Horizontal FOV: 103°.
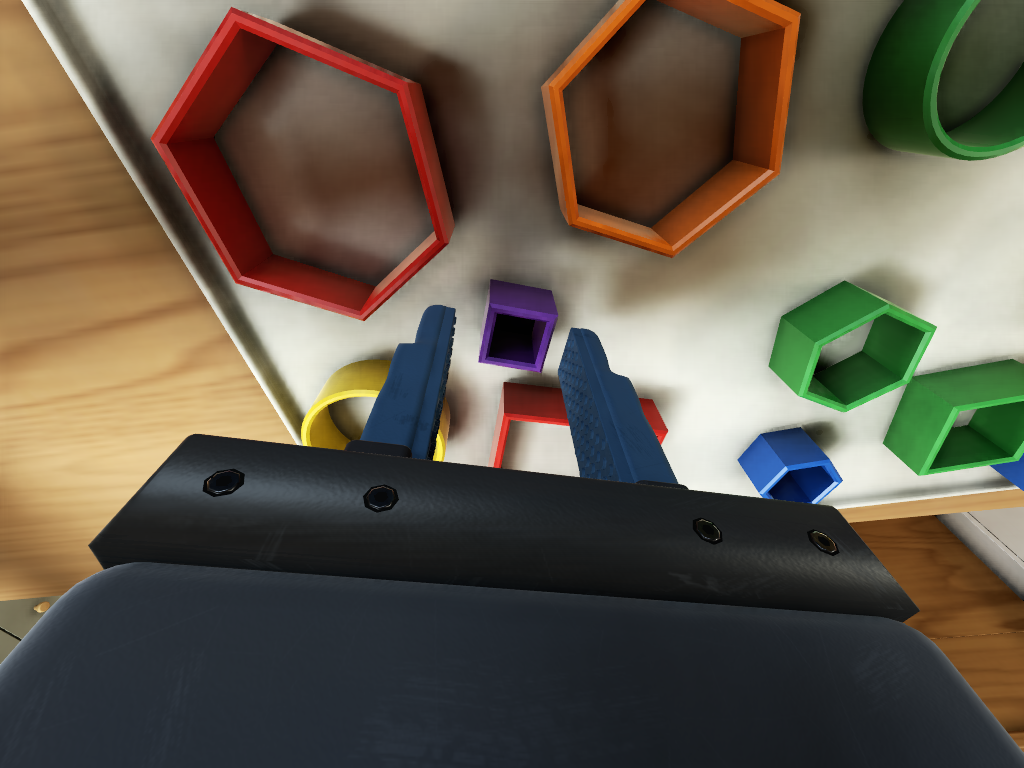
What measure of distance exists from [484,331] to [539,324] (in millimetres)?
26

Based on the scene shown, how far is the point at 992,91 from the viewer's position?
5.40 inches

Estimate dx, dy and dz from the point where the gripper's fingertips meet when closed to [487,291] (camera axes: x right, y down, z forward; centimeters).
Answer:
(-0.9, -2.3, 2.1)

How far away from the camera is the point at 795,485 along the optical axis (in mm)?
229

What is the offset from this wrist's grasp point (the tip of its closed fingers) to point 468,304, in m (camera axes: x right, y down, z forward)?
(-0.018, -0.018, 0.024)

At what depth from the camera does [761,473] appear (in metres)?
0.216

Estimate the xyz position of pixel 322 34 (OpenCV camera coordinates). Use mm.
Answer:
(-57, -106, 124)

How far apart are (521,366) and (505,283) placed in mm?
35

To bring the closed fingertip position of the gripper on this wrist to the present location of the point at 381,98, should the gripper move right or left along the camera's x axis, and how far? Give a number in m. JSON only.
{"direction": "left", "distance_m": 0.042}

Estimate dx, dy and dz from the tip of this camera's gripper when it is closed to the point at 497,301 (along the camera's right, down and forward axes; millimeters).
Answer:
(-4, -15, 0)

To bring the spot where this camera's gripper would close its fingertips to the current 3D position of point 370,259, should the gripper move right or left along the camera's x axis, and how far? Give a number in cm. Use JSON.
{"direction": "left", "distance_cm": 5.6}

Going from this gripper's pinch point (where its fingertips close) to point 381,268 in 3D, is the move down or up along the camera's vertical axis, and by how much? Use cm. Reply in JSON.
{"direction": "up", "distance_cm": 3.1}

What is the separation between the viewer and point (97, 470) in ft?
0.771

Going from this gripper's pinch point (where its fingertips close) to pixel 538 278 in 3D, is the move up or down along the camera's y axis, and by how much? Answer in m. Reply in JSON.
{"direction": "up", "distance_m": 0.028}

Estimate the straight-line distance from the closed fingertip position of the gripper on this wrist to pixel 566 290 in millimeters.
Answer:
40

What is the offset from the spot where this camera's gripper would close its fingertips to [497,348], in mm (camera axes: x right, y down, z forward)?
(-5, 1, 17)

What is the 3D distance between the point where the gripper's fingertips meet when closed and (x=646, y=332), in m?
0.071

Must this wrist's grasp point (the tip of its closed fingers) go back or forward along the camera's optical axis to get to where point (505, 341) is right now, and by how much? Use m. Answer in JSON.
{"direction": "forward", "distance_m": 0.023}

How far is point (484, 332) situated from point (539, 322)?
2.6 cm

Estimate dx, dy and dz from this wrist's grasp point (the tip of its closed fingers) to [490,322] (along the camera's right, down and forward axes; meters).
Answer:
(-0.007, -0.007, 0.001)
